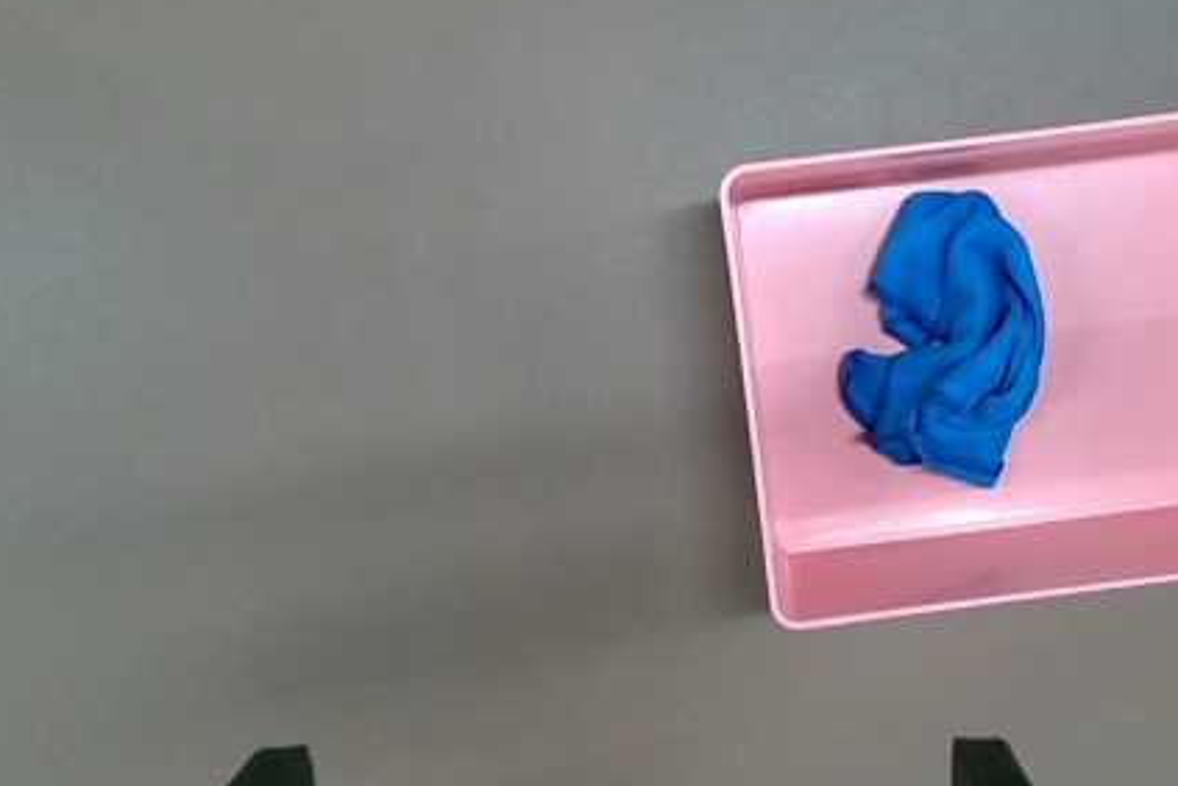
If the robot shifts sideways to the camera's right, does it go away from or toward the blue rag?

toward

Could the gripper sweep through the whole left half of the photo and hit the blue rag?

no

